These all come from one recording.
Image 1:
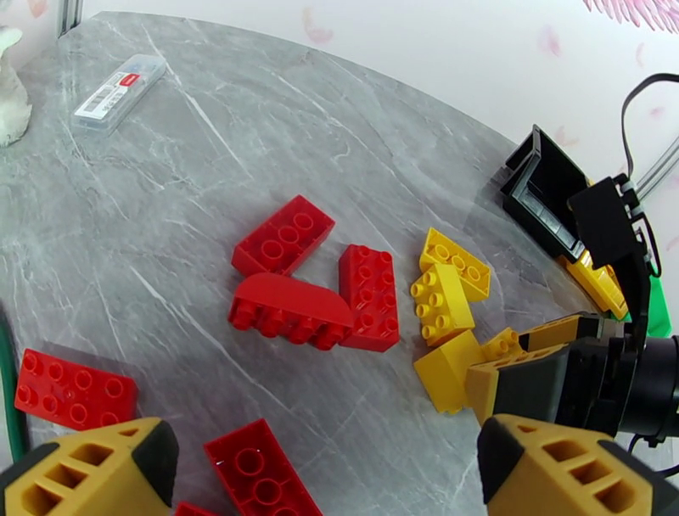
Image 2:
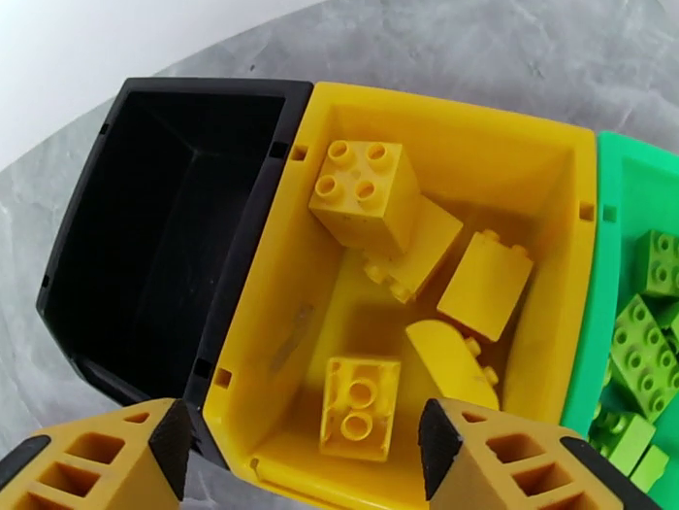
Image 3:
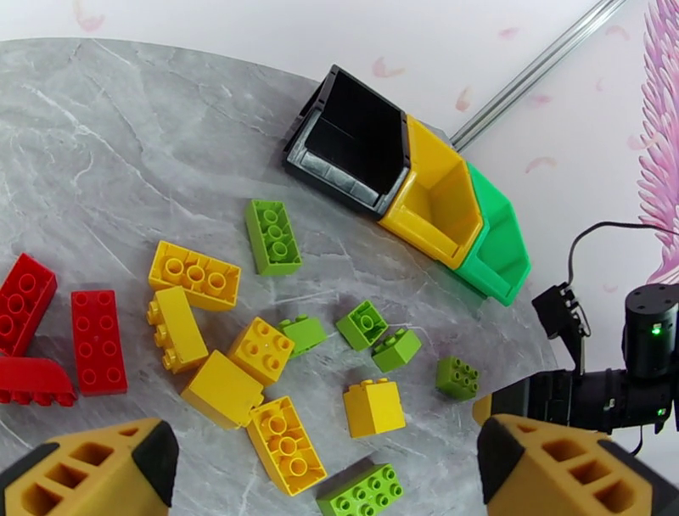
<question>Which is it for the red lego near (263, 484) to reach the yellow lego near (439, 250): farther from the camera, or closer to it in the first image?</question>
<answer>Farther.</answer>
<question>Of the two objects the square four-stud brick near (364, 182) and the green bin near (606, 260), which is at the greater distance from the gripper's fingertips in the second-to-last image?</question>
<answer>The green bin.</answer>
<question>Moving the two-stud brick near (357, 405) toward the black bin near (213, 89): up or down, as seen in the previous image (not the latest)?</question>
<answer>Up.</answer>
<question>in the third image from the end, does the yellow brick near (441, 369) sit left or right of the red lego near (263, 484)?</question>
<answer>Right.</answer>
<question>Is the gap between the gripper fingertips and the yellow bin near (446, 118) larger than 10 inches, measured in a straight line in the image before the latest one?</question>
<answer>No.</answer>
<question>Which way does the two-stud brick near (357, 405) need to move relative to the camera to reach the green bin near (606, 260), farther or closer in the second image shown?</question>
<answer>Closer.</answer>
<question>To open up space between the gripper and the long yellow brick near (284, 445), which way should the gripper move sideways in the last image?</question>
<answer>Right.</answer>
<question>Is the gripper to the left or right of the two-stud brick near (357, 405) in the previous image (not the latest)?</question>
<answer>Left.</answer>
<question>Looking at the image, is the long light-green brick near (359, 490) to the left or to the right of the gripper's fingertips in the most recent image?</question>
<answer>Right.</answer>
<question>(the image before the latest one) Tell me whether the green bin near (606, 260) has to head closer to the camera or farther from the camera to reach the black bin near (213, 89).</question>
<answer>Farther.</answer>
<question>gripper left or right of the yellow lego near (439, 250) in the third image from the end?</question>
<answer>Left.</answer>
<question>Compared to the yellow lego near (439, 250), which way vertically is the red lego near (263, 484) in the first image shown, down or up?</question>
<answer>Down.</answer>
